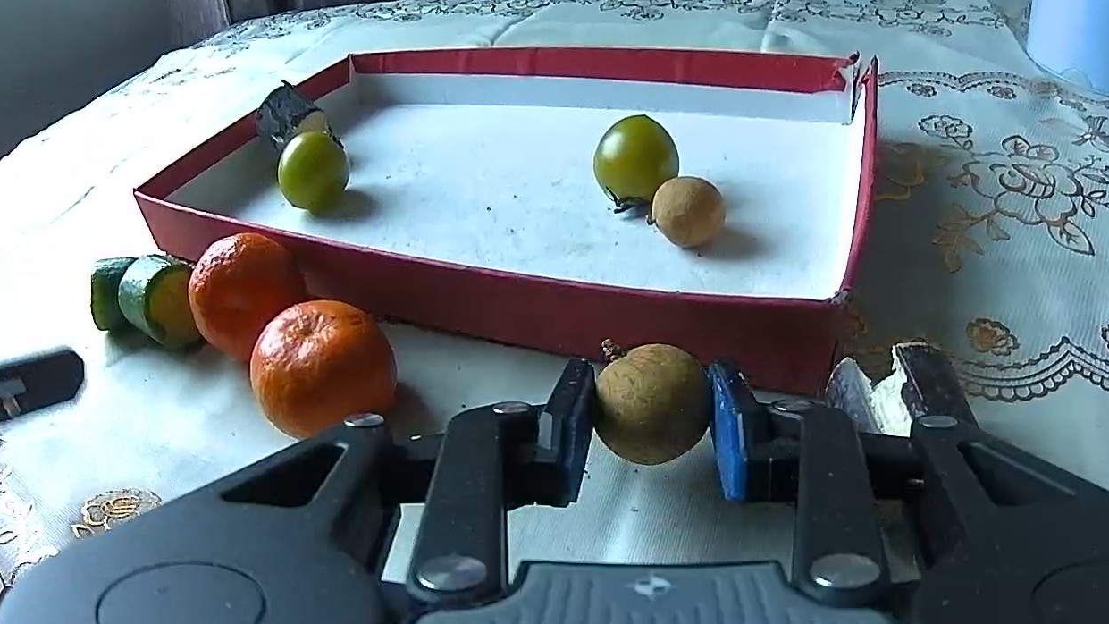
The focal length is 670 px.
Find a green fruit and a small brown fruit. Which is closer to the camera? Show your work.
Green fruit: pixel (310, 164), depth ≈ 27.3 cm
Small brown fruit: pixel (688, 207), depth ≈ 23.7 cm
Comparison: 23.7 < 27.3
Closer to the camera: small brown fruit
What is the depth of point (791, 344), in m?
0.17
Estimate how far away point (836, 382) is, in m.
0.16
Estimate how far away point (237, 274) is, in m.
0.19
